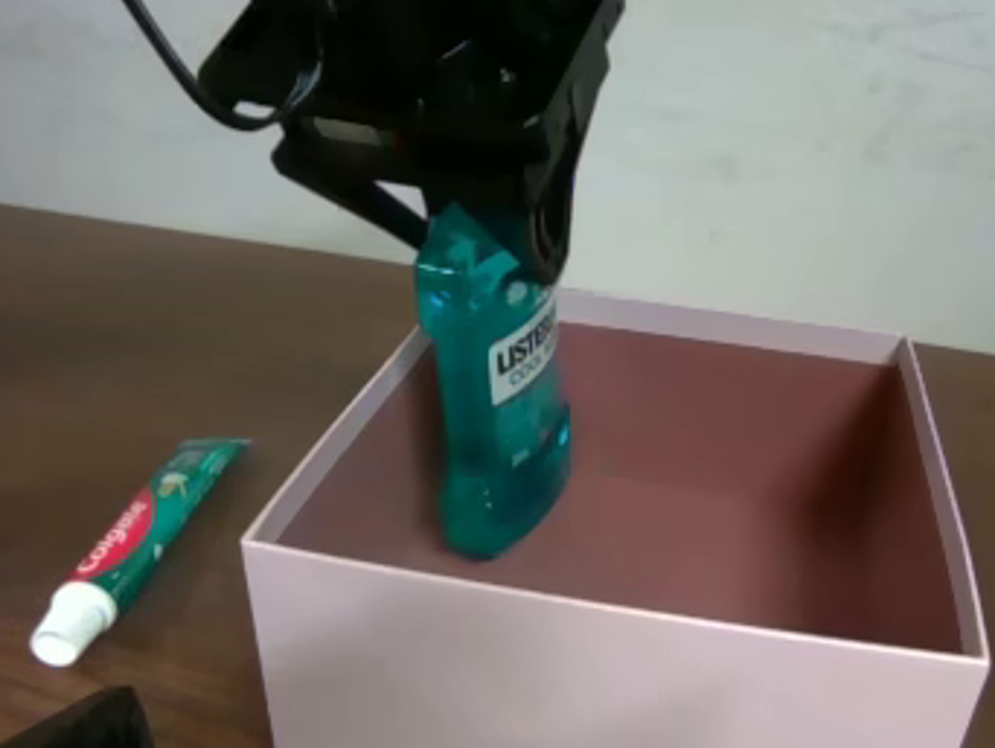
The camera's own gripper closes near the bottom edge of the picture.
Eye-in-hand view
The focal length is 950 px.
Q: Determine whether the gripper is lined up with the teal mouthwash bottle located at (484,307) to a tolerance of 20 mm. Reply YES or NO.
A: NO
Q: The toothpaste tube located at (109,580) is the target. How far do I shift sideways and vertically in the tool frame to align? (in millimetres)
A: The in-plane displacement from the gripper axis to the toothpaste tube located at (109,580) amounts to 181 mm left and 131 mm down.
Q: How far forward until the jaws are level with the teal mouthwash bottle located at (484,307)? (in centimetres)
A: I'd say 22.2 cm.
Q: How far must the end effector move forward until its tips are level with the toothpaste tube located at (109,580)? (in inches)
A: 8.1 in from the fingertips.
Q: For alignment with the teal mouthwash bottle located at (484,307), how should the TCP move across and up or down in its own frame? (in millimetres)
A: The gripper should go 42 mm left and 32 mm down.
